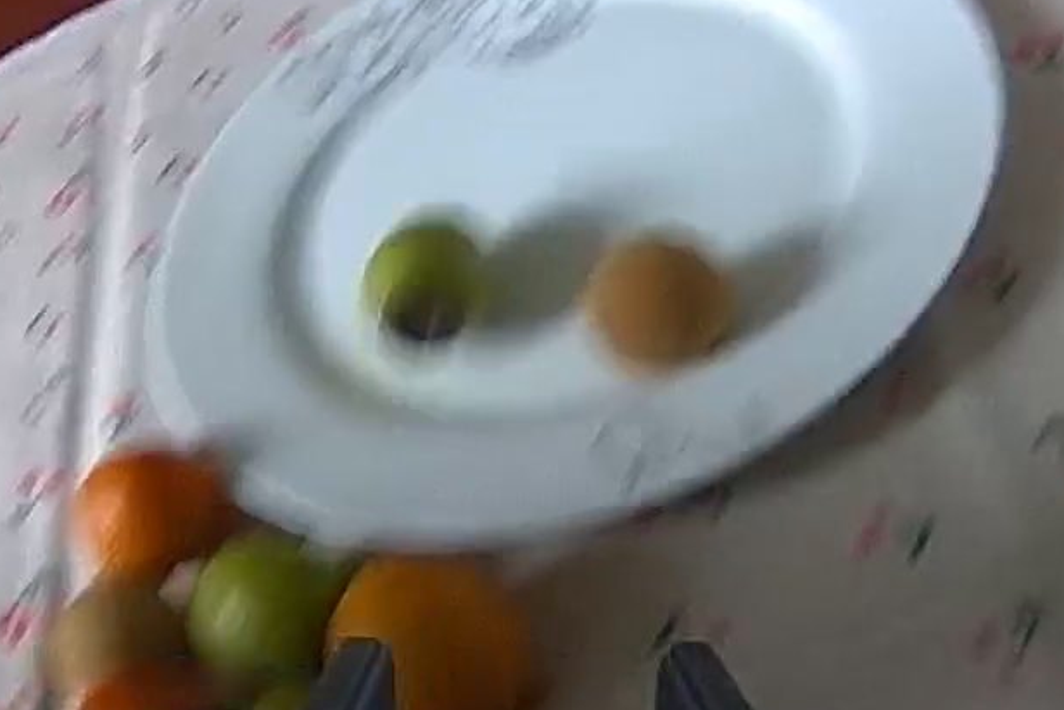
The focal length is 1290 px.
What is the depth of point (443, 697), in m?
0.205
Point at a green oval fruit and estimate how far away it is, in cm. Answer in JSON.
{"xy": [420, 287], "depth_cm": 26.1}
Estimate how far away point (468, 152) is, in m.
0.318
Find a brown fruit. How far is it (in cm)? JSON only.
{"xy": [660, 303], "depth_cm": 23.7}
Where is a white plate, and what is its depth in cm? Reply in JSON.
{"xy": [766, 76], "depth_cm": 29.5}
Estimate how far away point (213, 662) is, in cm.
23.5
